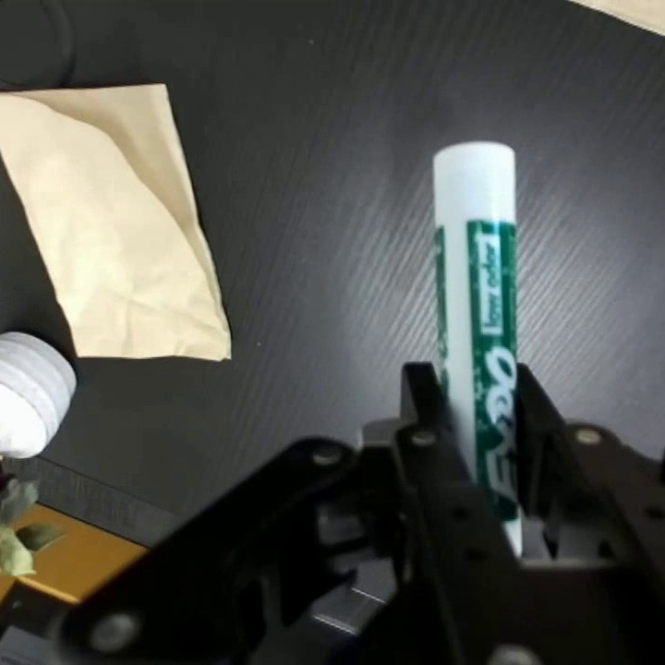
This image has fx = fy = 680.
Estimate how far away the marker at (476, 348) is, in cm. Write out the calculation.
Actual size ≈ 1.7 cm
Edge pixels: (439, 349), (515, 348)
Size in pixels = √((515 − 439)² + (349 − 348)²) = 76 px
Depth = focal length × actual size ÷ size in pixels = 680 × 1.7 ÷ 76 = 15.2 cm
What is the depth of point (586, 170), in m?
0.30
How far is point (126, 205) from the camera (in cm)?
36.8
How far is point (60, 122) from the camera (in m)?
0.35
